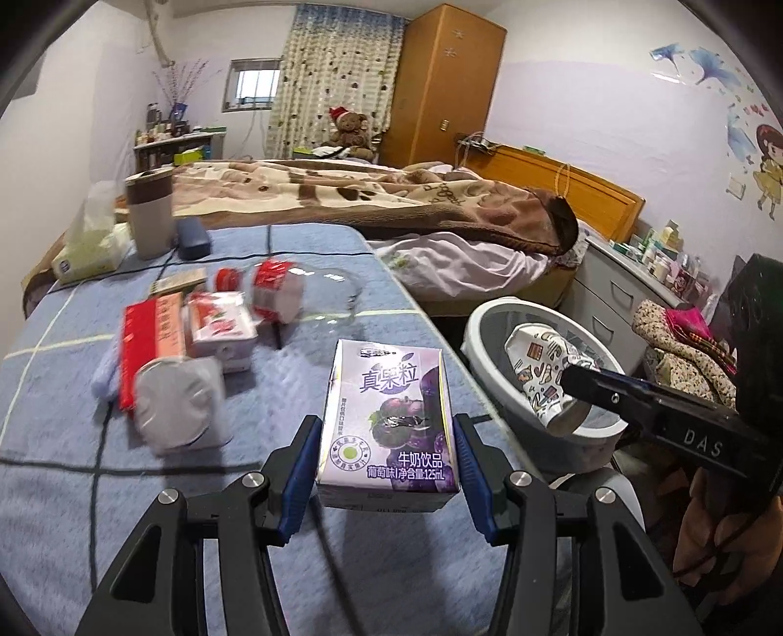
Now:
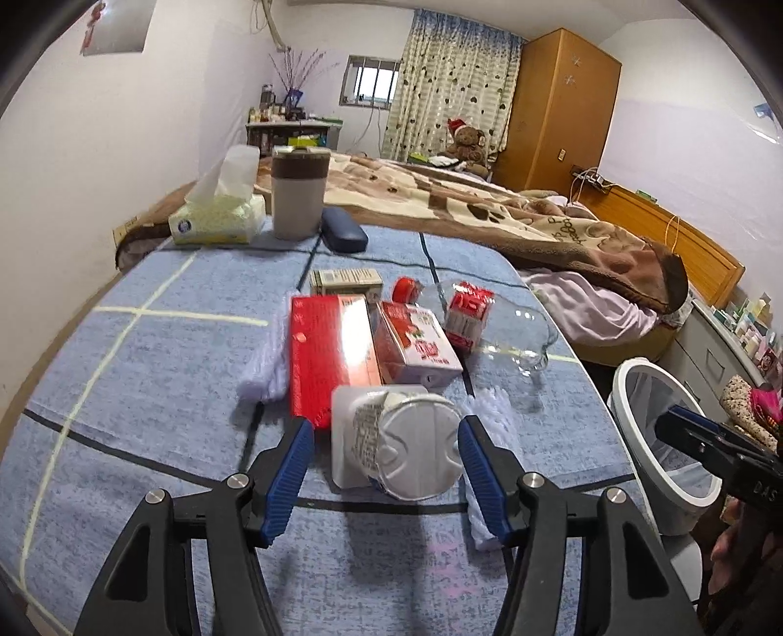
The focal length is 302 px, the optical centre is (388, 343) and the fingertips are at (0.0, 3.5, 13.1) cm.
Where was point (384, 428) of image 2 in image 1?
[136, 388]
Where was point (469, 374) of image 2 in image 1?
[283, 343]
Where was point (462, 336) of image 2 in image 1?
[268, 309]
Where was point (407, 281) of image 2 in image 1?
[227, 271]
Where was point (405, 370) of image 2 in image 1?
[197, 346]
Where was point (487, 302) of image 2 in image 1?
[288, 273]
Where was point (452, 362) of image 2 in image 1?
[246, 333]
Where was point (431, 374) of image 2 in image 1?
[225, 347]
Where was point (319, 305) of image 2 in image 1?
[145, 308]
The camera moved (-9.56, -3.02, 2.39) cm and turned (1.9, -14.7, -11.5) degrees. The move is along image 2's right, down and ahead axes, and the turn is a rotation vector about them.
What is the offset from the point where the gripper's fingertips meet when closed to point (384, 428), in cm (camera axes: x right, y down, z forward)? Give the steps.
In image 1: (136, 388)
Lens distortion: too large to triangulate
Estimated depth ≈ 11.8 cm
Right of the camera = (x − centre x) × depth / focal length = (384 − 388) × 11.8 / 302 = -0.2 cm
Down from the camera = (y − centre y) × depth / focal length = (428 − 343) × 11.8 / 302 = 3.3 cm
Offset = (right, down, depth) − fingertips = (-0.2, 3.3, 11.8) − (0.0, 3.5, 13.1) = (-0.2, -0.2, -1.3) cm
Between the fingers? yes
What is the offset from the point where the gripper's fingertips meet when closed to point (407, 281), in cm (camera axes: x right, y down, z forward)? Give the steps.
In image 1: (227, 271)
Lens distortion: too large to triangulate
Estimated depth ≈ 28.6 cm
Right of the camera ≈ 1.9 cm
Down from the camera ≈ -6.0 cm
Offset = (right, down, depth) − fingertips = (1.9, -6.0, 28.6) − (0.0, 3.5, 13.1) = (1.9, -9.5, 15.5) cm
Between the fingers? no
